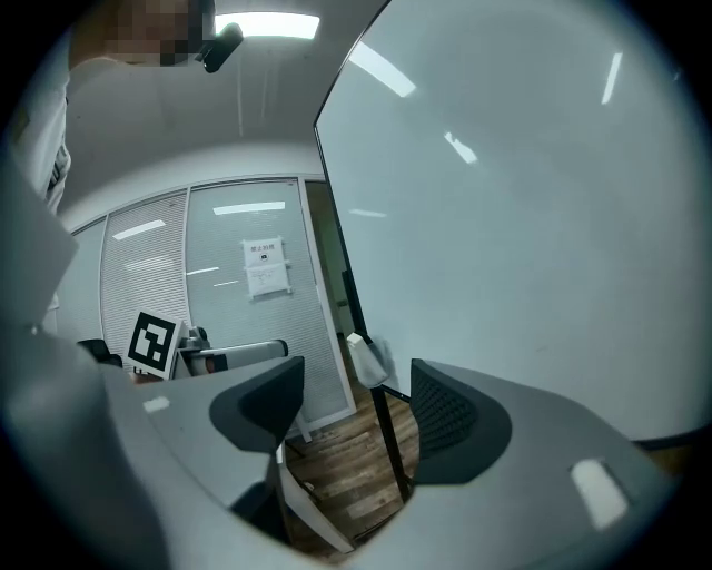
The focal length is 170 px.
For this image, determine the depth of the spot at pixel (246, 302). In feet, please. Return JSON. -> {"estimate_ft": 3.8}
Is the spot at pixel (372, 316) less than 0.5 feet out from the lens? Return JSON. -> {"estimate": false}
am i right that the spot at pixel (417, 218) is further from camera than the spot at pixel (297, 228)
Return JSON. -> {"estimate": false}
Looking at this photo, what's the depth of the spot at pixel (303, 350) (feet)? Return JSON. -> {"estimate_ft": 4.2}
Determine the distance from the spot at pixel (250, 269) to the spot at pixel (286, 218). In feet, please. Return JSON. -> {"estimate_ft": 1.8}
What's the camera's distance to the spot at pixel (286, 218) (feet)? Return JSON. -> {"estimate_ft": 4.6}
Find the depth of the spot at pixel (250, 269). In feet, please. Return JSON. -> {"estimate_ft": 4.0}
